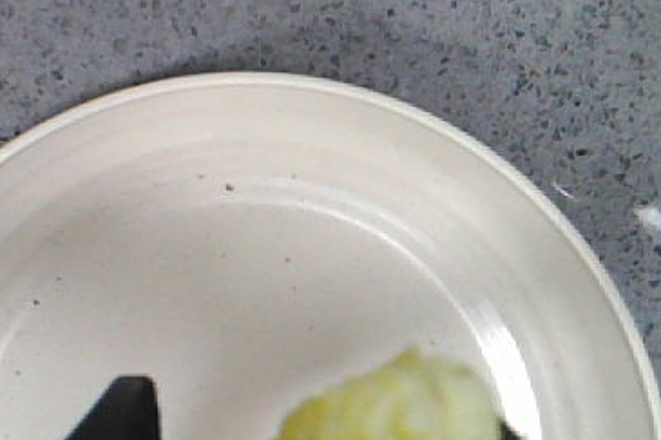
In the pointing direction, the distance still to close between the jaws and the white plate at pixel (241, 238) is 0.099 meters.
